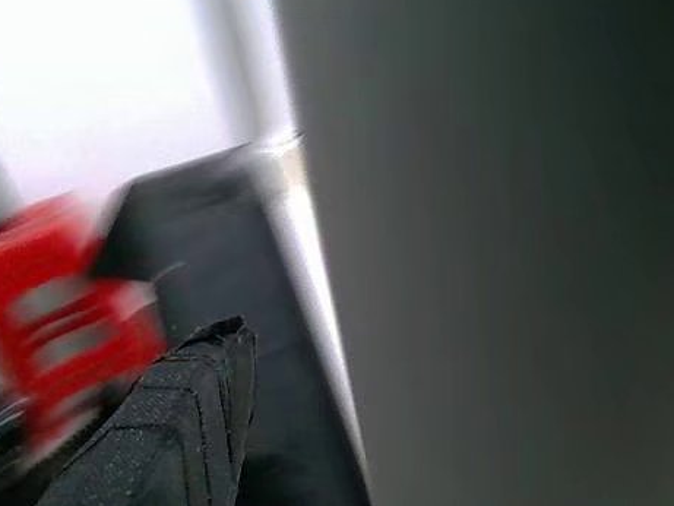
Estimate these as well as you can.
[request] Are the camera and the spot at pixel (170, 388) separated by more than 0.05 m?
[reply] yes
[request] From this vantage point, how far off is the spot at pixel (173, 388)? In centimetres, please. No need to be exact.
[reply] Around 8 cm.
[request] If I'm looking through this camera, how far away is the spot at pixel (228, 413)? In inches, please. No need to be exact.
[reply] Maybe 3 in.
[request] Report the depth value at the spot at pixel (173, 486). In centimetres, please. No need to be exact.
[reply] Its depth is about 7 cm.
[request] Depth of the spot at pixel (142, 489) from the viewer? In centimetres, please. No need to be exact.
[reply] 6 cm or so.
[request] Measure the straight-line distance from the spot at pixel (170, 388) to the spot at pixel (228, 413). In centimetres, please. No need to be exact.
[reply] Estimated: 1 cm.
